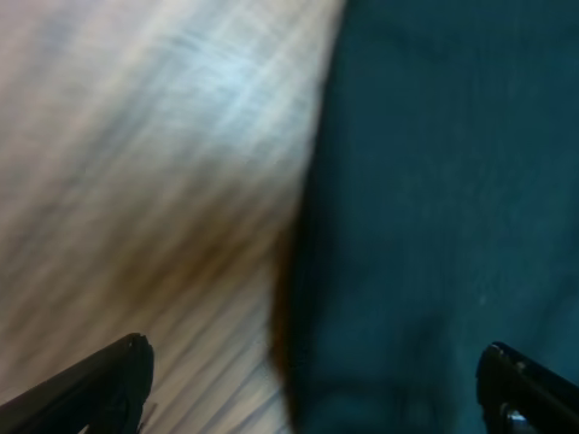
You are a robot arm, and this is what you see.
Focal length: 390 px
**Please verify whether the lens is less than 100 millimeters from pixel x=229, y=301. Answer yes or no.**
no

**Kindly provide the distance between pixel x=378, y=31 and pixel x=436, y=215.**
63 millimeters

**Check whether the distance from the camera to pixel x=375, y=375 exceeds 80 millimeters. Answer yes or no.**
yes

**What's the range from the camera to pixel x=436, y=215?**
132 millimeters

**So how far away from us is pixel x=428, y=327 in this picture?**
136 millimeters

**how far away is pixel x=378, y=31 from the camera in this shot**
124 millimeters

